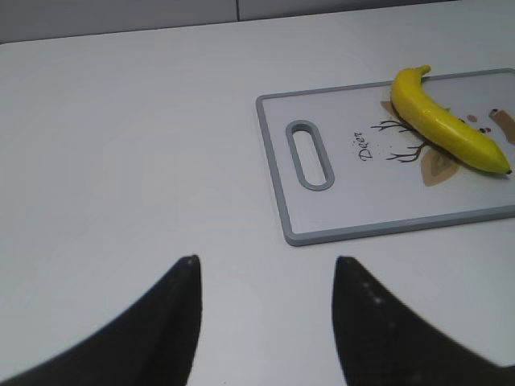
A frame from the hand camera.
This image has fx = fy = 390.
If the gripper moves 200 millimetres in the direction it points, is it still short of the banana @ x=471, y=146, or not? Yes
How far does the arm still need to advance before the fingertips are even with the cutting board @ x=385, y=184 (millimetres)? A rough figure will do. That'd be 295 millimetres.
gripper to the cutting board @ x=385, y=184: go left or go right? Right.
Do you need to move left to be aligned with the banana @ x=471, y=146? No
